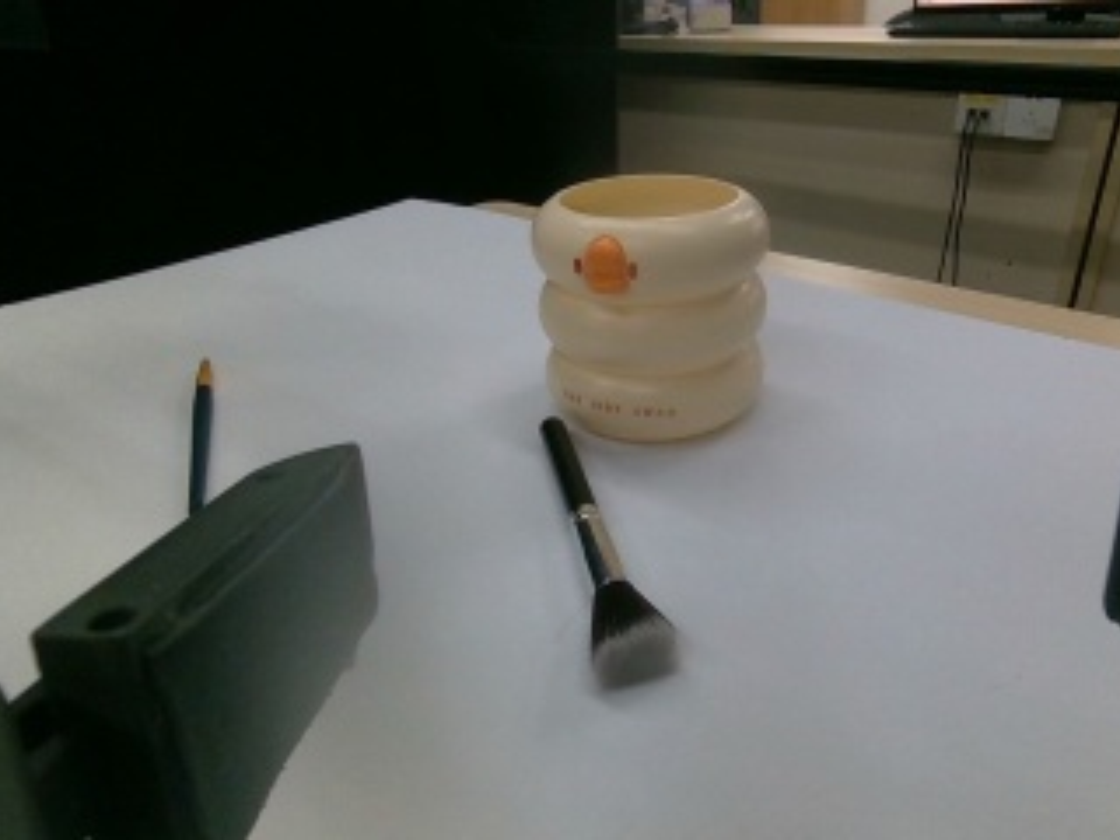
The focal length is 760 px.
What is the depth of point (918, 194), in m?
1.502
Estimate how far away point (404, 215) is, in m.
0.695
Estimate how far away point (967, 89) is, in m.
1.069
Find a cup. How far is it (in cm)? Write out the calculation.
Pixel: (652, 323)
Edge pixels: (540, 308), (764, 308)
Apparent span = 764 - 540 = 224 px
True span ~ 9.6 cm
Distance = focal length * true span / apparent span = 760 * 9.6 / 224 = 32.6 cm
